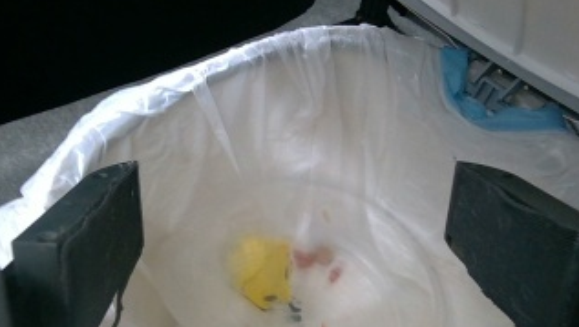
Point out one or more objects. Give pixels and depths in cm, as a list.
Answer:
- yellow scrap (262, 269): 23.7 cm

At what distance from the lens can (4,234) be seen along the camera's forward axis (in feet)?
0.448

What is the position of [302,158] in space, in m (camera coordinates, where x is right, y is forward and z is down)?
(0.009, 0.282, -0.004)

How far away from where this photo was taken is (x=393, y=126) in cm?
22.7

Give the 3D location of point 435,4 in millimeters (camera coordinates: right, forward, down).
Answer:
(68, 188, -74)

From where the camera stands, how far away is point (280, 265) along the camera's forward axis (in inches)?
9.47

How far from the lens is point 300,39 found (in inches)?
8.27

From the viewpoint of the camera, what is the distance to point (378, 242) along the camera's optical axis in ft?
0.971

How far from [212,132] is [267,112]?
0.037m

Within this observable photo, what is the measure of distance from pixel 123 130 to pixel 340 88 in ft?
0.409

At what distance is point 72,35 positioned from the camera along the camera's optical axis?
3.433 ft

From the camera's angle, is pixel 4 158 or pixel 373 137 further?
pixel 4 158

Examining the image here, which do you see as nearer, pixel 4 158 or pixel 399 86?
pixel 399 86

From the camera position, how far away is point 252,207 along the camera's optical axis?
11.33 inches

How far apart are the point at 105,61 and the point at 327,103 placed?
1.125m

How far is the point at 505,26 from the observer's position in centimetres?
16.1

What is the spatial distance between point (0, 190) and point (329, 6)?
130.7 centimetres

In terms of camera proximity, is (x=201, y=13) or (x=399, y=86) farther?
(x=201, y=13)
